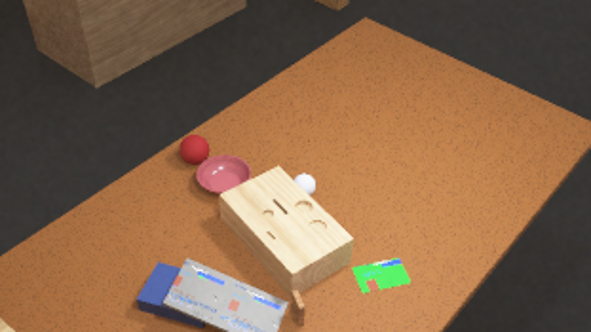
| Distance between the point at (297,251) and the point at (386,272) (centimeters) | 16.5 centimeters |
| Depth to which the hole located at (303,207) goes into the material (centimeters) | 1.0 centimeters |
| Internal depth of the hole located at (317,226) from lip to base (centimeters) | 0.6 centimeters |
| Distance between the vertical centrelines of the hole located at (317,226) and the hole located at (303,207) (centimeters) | 4.9 centimeters |
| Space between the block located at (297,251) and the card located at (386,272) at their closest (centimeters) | 1.1 centimeters |
